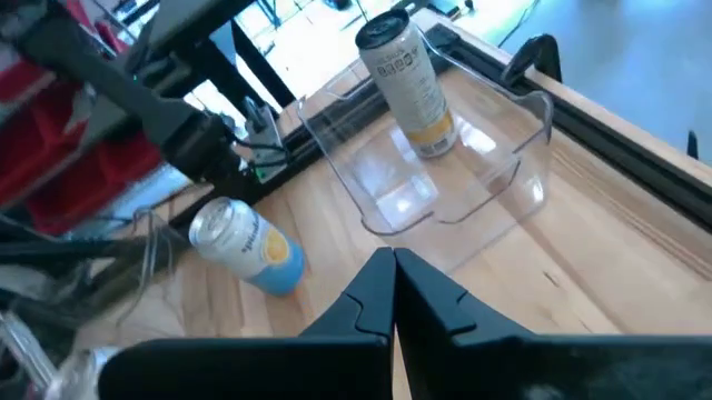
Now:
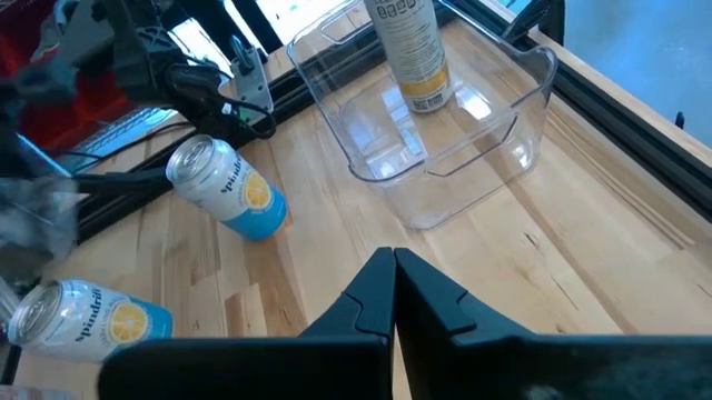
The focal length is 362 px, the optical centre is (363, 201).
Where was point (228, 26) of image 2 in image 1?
[241, 87]
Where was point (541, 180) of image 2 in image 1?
[554, 217]
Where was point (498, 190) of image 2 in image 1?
[512, 230]
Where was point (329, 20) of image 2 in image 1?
[334, 79]
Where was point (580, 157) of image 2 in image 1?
[590, 191]
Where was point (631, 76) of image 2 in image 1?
[637, 94]
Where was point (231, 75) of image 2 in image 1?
[246, 134]
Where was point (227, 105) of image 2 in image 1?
[243, 162]
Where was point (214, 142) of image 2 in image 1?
[232, 204]
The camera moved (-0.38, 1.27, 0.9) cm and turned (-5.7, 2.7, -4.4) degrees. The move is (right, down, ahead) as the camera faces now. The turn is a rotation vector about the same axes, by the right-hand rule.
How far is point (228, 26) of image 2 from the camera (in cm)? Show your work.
Match in image 1: (241, 87)
Lens distortion: small
Corrected for the turn = (241, 87) rotated by (5.7, -2.7, 4.4) degrees = (228, 33)
Parallax in y = 33 − 26 = 7 px, too small to triangulate
Estimated depth ≈ 61.8 cm
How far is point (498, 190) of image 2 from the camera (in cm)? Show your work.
Match in image 1: (512, 230)
Lens distortion: small
Corrected for the turn = (512, 230) rotated by (5.7, -2.7, 4.4) degrees = (491, 204)
Parallax in y = 204 − 190 = 14 px
Pixels from centre = 204 − 201 = 3 px
Depth = (focal length × move down − pixels from centre × move ahead) / parallax = (362 × 1.27 − 3 × 0.9) / 14 = (459.74 − 2.7) / 14 = 457.04 / 14 = 32.6 cm
